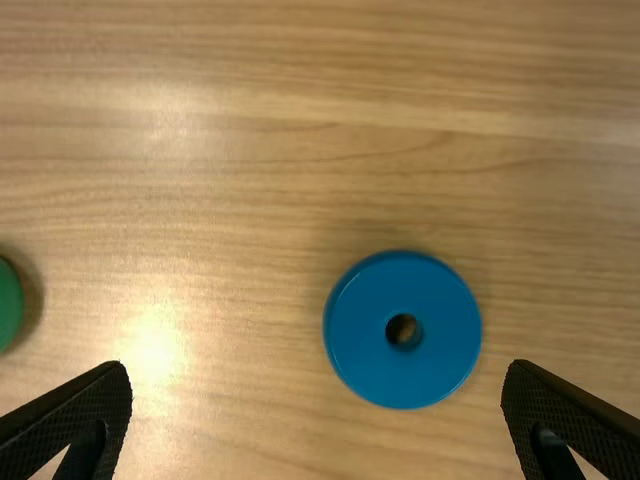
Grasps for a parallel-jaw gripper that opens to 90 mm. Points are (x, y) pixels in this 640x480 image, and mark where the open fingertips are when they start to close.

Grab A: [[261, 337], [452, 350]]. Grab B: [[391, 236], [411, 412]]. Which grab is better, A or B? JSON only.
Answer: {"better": "B", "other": "finger_hits_object"}

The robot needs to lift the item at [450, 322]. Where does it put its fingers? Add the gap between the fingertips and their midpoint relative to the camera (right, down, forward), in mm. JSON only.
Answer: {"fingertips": [[323, 387], [470, 258]], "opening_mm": 88, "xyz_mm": [37, 37, 174]}

